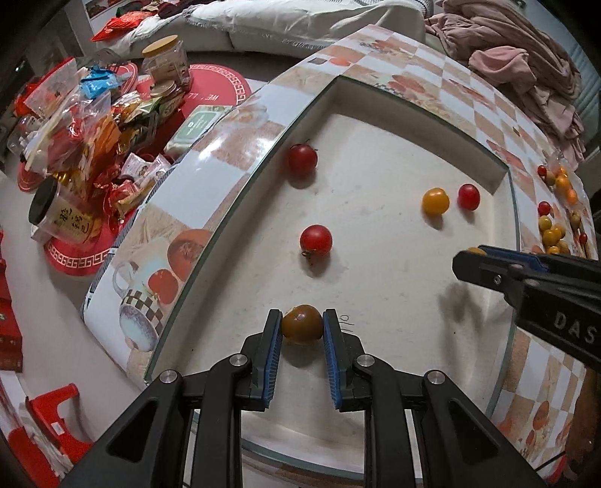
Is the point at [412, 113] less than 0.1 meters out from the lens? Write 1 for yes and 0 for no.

0

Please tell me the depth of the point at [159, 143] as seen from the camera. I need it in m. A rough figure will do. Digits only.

0.36

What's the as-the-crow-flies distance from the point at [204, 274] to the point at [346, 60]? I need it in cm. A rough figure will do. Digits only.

35

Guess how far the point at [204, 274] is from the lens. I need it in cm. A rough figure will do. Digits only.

12

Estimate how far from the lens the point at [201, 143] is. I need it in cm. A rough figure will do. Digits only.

18

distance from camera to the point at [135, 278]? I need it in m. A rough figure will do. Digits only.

0.14

